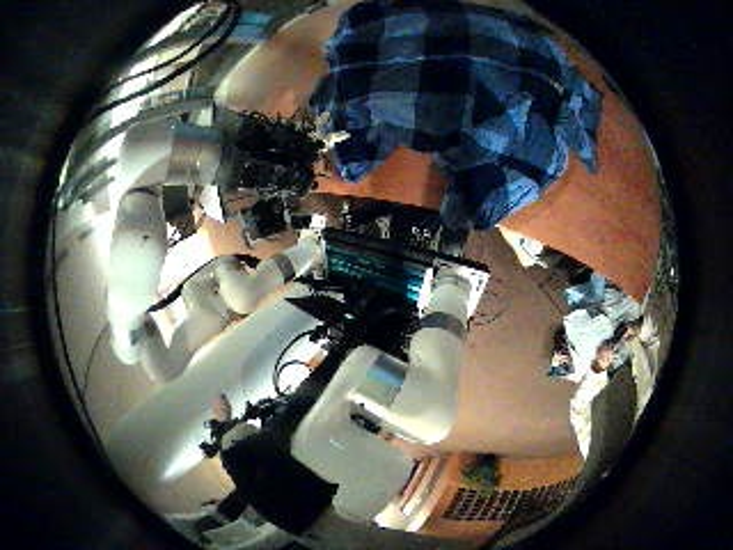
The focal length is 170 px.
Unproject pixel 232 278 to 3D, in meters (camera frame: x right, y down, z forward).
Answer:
(-0.322, 0.020, 0.374)

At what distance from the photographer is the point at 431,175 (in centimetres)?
26.2

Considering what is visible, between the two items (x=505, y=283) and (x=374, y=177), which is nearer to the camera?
(x=374, y=177)

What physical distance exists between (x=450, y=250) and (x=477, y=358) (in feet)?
3.729

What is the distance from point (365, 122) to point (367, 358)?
409mm

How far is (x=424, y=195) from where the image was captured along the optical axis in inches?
11.24

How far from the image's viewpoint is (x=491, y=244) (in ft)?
2.730

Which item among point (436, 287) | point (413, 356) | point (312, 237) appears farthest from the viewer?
point (312, 237)

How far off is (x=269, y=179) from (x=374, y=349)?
0.277 meters

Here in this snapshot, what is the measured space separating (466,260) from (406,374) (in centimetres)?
29.0

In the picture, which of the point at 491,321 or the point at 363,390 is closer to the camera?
the point at 363,390

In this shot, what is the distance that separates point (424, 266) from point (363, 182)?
24.1cm

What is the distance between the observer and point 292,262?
48.7 centimetres

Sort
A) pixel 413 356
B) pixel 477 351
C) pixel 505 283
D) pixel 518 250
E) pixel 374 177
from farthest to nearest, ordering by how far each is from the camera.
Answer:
pixel 477 351 > pixel 505 283 > pixel 518 250 > pixel 374 177 > pixel 413 356

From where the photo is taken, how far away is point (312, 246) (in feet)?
1.819

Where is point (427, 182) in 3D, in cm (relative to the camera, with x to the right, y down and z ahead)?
(11.7, -15.5, 27.2)

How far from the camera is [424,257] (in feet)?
1.288

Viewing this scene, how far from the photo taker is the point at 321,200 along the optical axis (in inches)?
53.11

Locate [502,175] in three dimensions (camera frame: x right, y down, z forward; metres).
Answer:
(0.217, -0.145, 0.193)

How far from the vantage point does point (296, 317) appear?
3.238ft

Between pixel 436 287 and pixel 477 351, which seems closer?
pixel 436 287

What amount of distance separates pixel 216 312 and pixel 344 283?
394mm

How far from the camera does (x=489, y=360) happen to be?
1.132 m
